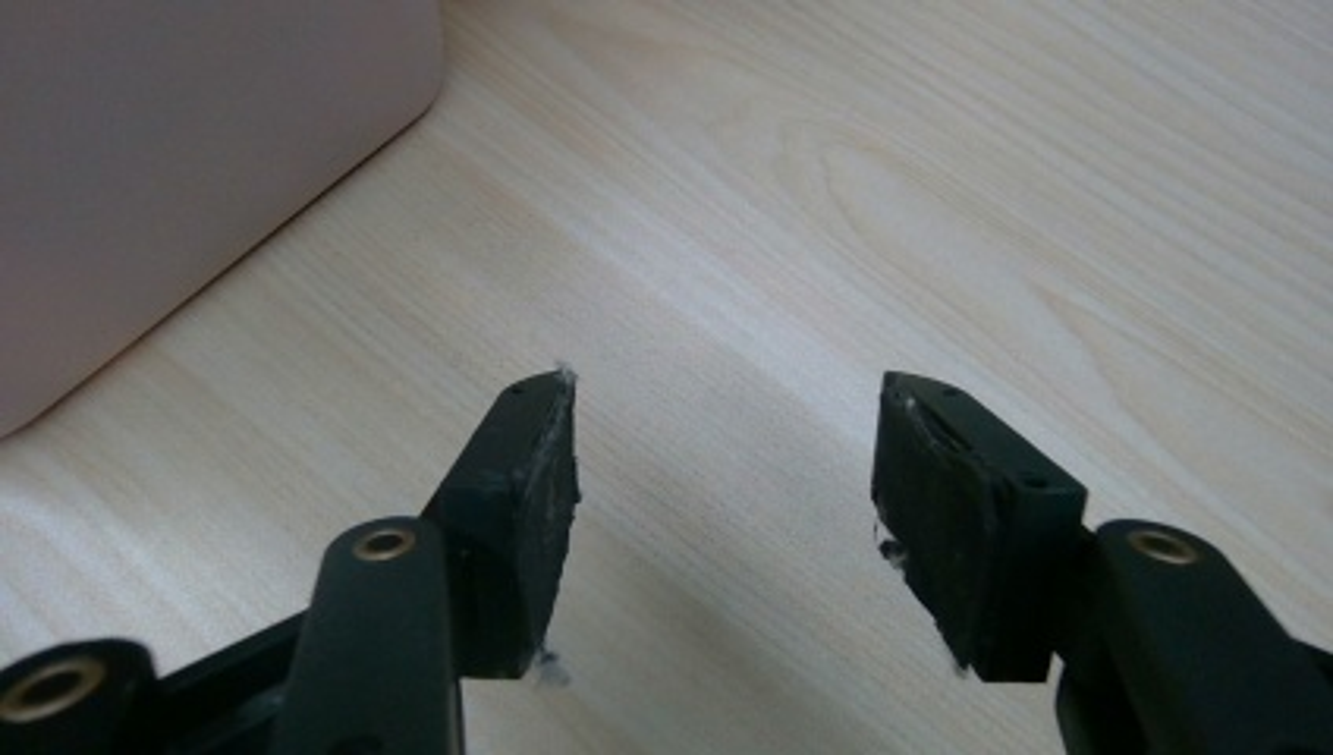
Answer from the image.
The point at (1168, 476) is 0.0 in above the work surface.
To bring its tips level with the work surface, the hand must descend 1.7 in.
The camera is 5.8 in above the work surface.
